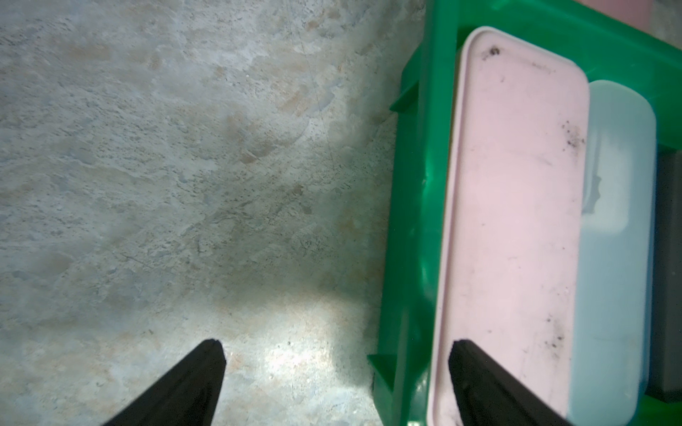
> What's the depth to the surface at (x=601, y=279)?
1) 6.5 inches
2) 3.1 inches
1)
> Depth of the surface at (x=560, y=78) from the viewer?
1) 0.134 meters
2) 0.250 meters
1)
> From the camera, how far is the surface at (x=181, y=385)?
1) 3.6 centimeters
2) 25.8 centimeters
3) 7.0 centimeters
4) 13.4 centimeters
3)
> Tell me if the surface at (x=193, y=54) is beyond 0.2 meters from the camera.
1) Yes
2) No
2)
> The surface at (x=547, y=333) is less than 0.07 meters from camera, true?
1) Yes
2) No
2)
